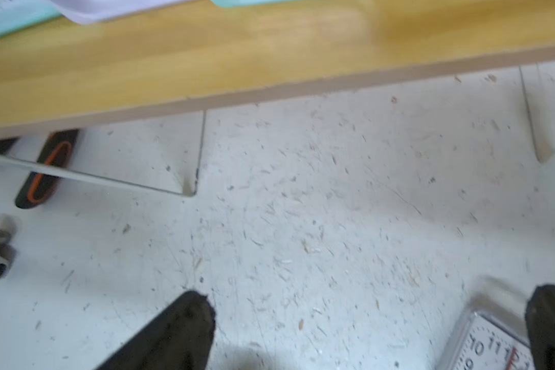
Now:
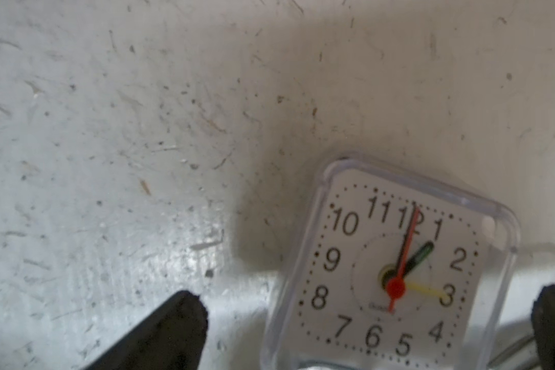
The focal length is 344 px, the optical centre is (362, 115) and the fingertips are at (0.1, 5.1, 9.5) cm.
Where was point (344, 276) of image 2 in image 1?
out of view
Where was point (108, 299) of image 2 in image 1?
[345, 362]
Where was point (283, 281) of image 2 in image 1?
out of view
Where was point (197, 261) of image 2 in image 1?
[392, 355]
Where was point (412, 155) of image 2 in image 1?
[514, 315]
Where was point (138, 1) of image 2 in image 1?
[394, 218]
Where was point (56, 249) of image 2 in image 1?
[331, 325]
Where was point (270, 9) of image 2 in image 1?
[448, 232]
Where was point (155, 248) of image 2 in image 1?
[374, 339]
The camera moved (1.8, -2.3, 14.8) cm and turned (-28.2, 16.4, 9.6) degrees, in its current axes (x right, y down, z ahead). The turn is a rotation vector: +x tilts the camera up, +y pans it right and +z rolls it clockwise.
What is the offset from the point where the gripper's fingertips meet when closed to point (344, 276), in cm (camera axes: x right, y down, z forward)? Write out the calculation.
In image 1: out of view, so can't triangulate
Depth ≈ 11.1 cm
Right of the camera ≈ -0.6 cm
Down from the camera ≈ 4.8 cm
From the fingertips = (right, down, depth) - fingertips = (-0.6, 4.8, 11.1) - (0.1, 5.1, 9.5) = (-0.7, -0.3, 1.6) cm
Between the fingers? no
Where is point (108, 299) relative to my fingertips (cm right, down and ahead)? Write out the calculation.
In image 1: (345, 362)
Lens distortion: small
Without the rotation = (345, 362) rotated by (28.2, -16.4, -9.6) degrees = (277, 172)
Parallax in x = 277 - 108 = 169 px
Pixels from centre = 277 - 362 = -85 px
Depth = (focal length · move right - pixels from centre · move ahead) / parallax = (344 · 1.8 - (-85) · 14.8) / 169 = (619.2 - (-1258)) / 169 = 1877.2 / 169 = 11.1 cm
Right of the camera ≈ -8.3 cm
Down from the camera ≈ 5.5 cm
From the fingertips = (right, down, depth) - fingertips = (-8.3, 5.5, 11.1) - (0.1, 5.1, 9.5) = (-8.4, 0.4, 1.6) cm
Between the fingers? no
